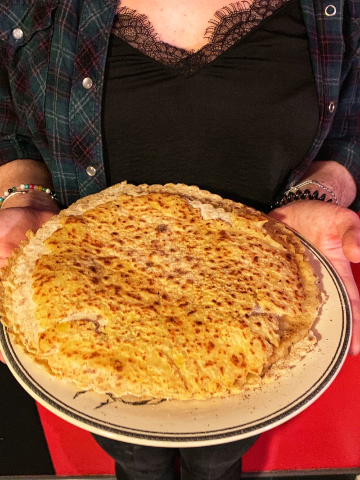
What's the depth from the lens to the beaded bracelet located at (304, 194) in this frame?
54.8 cm

